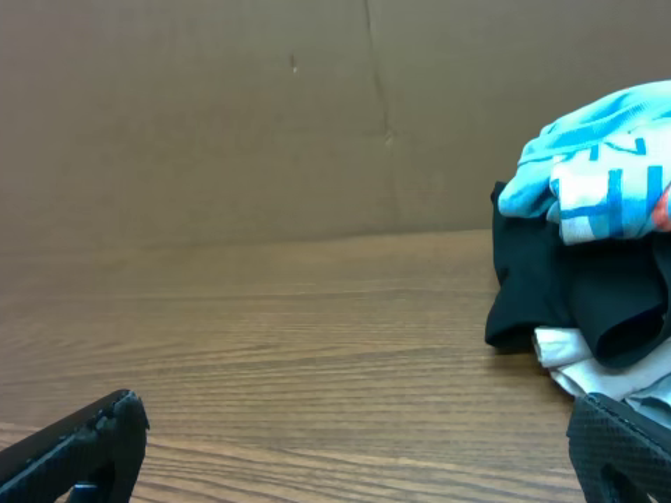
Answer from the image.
Quick one: the spot at pixel (325,432) or the spot at pixel (593,168), which is farther out from the camera? Reply in plain English. Answer: My answer is the spot at pixel (325,432).
whats closer to the camera the spot at pixel (183,235) or the spot at pixel (647,126)
Reply in plain English. Answer: The spot at pixel (647,126) is in front.
camera distance: the spot at pixel (106,284) less than the spot at pixel (580,310)? Yes or no? Answer: No
How far off is the spot at pixel (576,317) from whoever took this picture? Reply in plain English. Answer: Around 29.8 centimeters.
What distance separates the spot at pixel (576,317) from the spot at pixel (580,310)? Reply in plain English. Answer: Estimated: 0.7 centimeters.
